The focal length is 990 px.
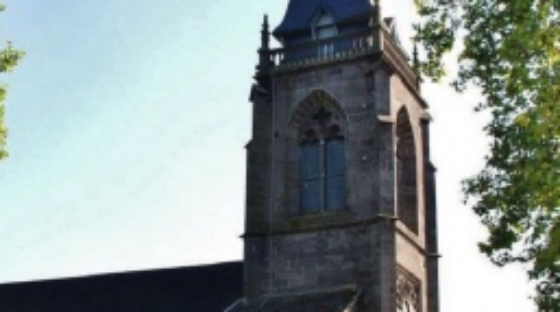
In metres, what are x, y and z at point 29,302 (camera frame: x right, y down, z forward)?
(-7.98, 4.65, 30.74)

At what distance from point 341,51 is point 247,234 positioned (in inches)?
225

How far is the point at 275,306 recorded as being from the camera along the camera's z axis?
989 inches

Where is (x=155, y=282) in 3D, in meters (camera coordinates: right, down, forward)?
(-3.67, 3.74, 28.84)

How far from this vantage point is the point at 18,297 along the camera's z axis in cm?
3133

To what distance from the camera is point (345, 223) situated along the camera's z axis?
2580 cm

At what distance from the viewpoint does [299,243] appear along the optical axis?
26.1 m

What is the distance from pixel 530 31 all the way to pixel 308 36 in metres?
16.1

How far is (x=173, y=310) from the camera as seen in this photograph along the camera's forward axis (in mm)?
26971

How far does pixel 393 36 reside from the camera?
94.1ft

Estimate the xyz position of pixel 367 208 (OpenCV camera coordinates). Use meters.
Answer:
(2.24, 1.37, 25.77)

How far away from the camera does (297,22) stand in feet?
94.4

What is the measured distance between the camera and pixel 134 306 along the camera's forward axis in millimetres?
27918

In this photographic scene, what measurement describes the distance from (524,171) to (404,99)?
50.9 feet

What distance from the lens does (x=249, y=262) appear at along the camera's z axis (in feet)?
86.6

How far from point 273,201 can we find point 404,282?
4.12m

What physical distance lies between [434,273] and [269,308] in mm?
5528
